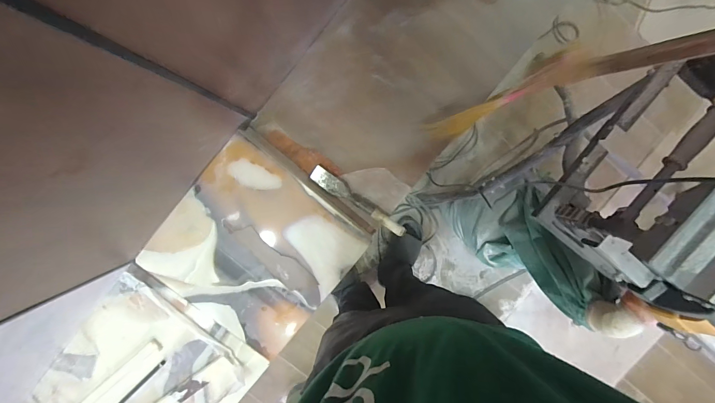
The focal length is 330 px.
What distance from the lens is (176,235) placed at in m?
0.807

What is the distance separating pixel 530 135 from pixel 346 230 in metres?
0.819

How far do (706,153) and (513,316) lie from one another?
34.35 inches

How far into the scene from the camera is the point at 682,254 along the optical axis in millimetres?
423

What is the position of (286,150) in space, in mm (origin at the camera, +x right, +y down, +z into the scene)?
(-179, -129, 842)

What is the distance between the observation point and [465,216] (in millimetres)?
1222

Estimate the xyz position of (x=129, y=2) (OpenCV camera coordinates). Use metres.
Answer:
(-0.220, -0.192, 0.322)

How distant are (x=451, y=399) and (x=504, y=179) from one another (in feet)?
2.882

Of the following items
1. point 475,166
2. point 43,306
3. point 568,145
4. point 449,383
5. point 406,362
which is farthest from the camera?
point 475,166

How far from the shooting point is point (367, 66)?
0.806m

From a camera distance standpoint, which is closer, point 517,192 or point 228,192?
point 228,192

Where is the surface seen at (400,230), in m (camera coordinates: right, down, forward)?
(0.112, 0.075, 0.863)

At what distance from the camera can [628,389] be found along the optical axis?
1.339 metres

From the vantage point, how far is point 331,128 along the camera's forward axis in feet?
2.760

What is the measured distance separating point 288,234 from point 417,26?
607 mm

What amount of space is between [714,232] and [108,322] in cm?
119.0

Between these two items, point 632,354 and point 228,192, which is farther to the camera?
point 632,354

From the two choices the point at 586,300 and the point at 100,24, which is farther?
the point at 586,300

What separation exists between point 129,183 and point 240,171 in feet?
0.771

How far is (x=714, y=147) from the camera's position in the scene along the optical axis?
1.134 meters

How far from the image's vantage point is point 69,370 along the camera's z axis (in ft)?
2.823

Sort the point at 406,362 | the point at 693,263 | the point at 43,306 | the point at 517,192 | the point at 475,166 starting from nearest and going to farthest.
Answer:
1. the point at 406,362
2. the point at 693,263
3. the point at 43,306
4. the point at 517,192
5. the point at 475,166

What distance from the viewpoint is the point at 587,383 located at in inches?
9.51
